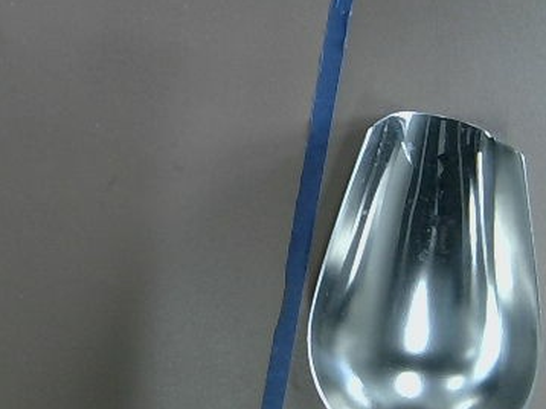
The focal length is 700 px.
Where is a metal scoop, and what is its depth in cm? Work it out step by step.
Position in the image: (424, 310)
Endpoints: (311, 309), (537, 309)
Span in the image = 537 - 311 = 226 px
True span ≈ 9.9 cm
Depth = focal length * true span / span in the image = 700 * 9.9 / 226 = 30.7 cm
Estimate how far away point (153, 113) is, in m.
0.333
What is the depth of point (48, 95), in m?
0.333
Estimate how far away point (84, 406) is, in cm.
33.7
